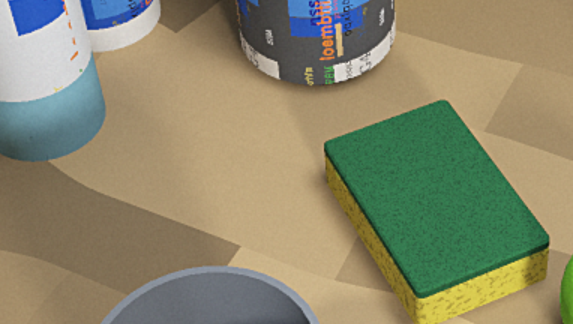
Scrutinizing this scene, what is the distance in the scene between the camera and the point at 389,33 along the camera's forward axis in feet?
2.24

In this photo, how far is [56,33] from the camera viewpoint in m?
0.62

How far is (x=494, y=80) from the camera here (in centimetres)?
67.7

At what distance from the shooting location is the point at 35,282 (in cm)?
61.1

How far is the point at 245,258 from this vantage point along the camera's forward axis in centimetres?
61.0
